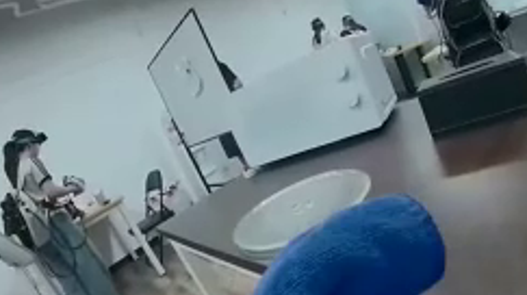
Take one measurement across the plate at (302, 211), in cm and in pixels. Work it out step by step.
Actual size: about 25.4 cm
Edges: (238, 246), (360, 171)
Apparent size = sqrt((360 - 238)^2 + (246 - 171)^2) = 143 px
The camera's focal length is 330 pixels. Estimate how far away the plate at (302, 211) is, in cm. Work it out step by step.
Distance from the camera = focal length * actual size / apparent size = 330 * 25.4 / 143 = 58.6 cm
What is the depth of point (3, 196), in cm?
260.3
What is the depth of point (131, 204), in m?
3.320
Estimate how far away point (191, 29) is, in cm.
222.0
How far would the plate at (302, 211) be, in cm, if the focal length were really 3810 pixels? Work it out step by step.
Distance from the camera = focal length * actual size / apparent size = 3810 * 25.4 / 143 = 676.7 cm
